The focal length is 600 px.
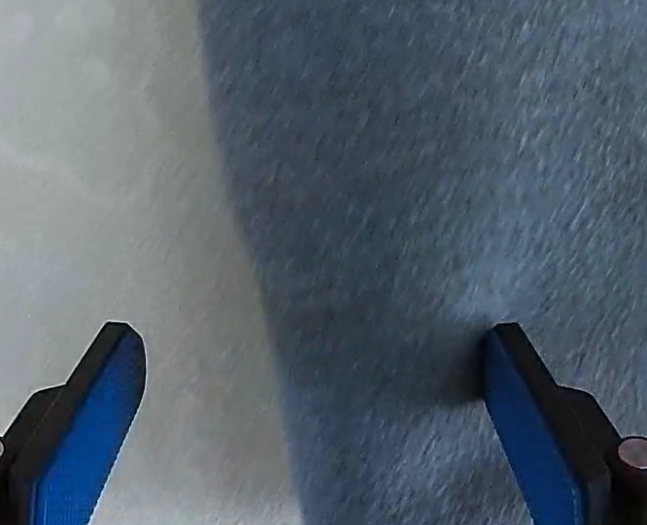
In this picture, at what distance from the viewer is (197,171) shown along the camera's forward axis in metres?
0.155

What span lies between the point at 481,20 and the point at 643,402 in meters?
0.104

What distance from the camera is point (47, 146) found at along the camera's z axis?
14.9 centimetres

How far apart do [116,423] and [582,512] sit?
0.081m

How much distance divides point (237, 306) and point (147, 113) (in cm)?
5.7

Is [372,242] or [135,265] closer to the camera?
[372,242]

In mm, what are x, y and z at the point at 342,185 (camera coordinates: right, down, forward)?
(3, -13, 105)

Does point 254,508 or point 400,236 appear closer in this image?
point 400,236

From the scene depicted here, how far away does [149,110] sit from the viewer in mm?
152

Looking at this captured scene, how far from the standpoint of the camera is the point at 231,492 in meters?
0.168

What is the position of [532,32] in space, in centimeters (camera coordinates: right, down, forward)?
(4.1, -4.4, 10.6)

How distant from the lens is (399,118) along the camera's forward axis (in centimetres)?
10.3

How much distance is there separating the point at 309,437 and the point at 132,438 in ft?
0.218

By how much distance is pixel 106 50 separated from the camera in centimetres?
14.8

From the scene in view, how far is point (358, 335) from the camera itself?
11.0 cm

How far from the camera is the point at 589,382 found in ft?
0.428

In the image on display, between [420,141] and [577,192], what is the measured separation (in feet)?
0.124

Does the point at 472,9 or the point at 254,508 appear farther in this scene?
the point at 254,508

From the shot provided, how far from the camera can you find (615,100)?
0.114m

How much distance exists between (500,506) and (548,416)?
5.4 centimetres

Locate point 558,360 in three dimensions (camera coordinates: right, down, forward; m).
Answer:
(0.052, 0.023, 0.126)
